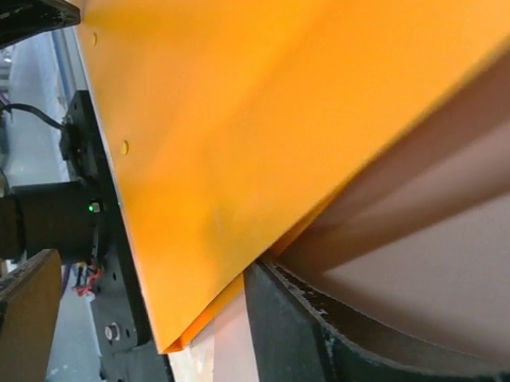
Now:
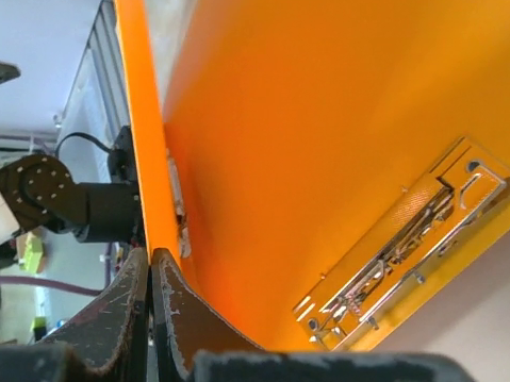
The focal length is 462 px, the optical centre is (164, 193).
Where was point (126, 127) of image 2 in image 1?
[81, 92]
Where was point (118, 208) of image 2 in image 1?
[69, 223]
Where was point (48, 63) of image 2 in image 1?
out of view
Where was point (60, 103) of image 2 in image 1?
hidden
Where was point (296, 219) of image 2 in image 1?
out of view
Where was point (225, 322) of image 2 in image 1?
on the gripper
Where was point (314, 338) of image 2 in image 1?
out of view
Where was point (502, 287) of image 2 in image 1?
out of view
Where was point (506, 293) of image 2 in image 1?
out of view
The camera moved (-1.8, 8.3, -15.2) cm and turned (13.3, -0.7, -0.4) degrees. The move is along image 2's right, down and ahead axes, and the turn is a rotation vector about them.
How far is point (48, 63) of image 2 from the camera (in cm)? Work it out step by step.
Same point in image 1: out of view, so can't triangulate
Estimated depth ≈ 69.2 cm
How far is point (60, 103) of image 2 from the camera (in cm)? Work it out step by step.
Same point in image 1: hidden, so can't triangulate
Estimated depth ≈ 76.8 cm
